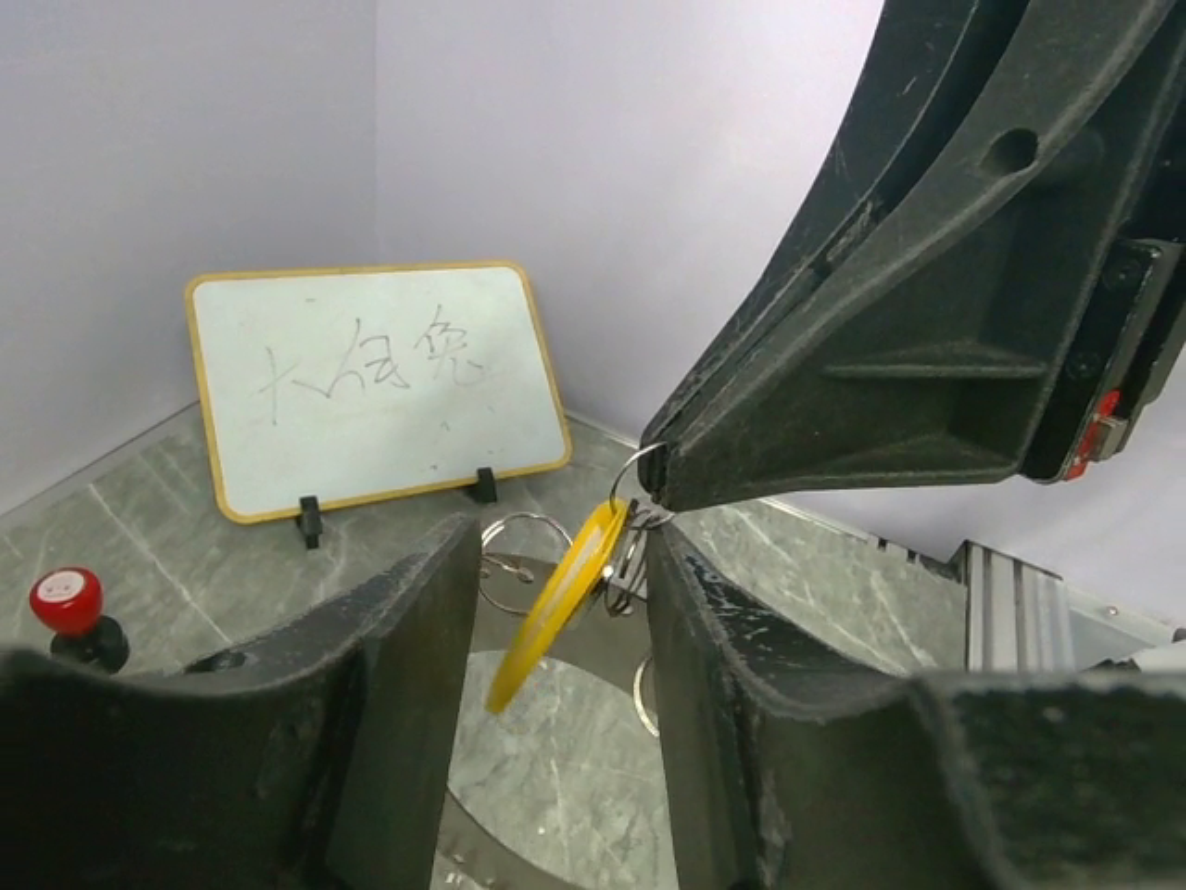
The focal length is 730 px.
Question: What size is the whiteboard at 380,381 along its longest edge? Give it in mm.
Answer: 299 millimetres.

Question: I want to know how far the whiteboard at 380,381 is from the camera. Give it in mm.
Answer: 628 millimetres.

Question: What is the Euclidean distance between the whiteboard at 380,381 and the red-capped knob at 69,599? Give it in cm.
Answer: 28.2 centimetres.

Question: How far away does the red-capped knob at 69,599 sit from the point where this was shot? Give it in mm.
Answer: 425 millimetres.

